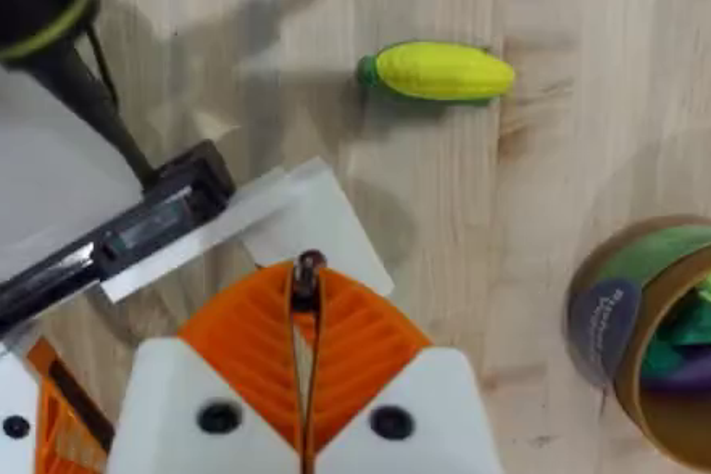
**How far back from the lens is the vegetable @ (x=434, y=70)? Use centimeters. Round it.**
34cm

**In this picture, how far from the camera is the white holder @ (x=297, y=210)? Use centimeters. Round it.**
20cm

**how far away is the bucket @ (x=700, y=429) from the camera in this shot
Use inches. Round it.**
14in

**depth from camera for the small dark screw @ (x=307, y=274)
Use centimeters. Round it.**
19cm

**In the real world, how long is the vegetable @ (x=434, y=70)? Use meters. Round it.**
0.09m

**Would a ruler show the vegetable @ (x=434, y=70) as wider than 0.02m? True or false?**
true

